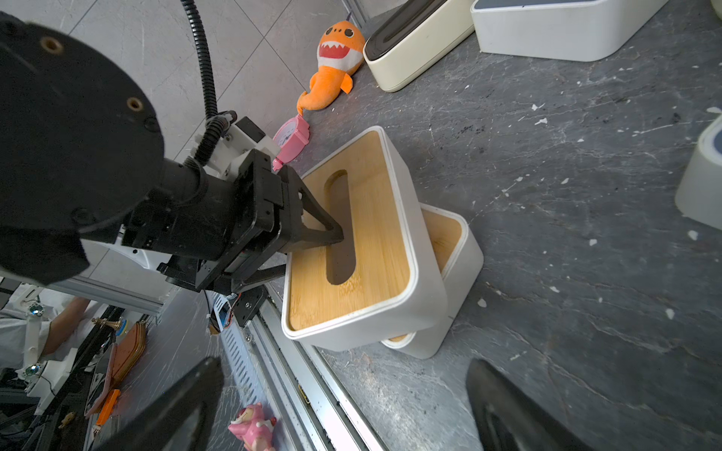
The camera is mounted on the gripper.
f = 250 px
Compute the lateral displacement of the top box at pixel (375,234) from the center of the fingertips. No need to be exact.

It's 2 cm to the right.

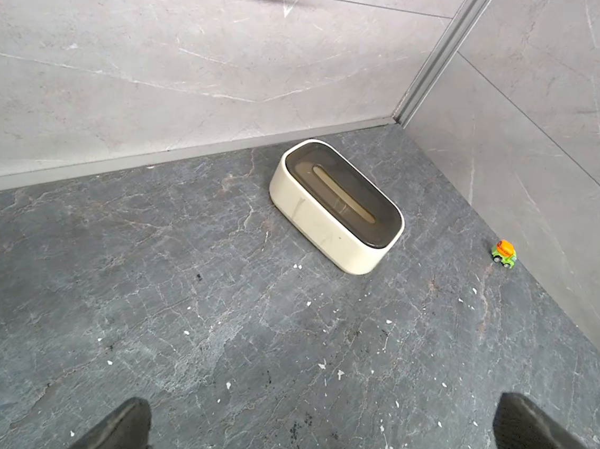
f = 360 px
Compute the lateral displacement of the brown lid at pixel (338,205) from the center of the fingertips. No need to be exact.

It's 2 cm to the right.

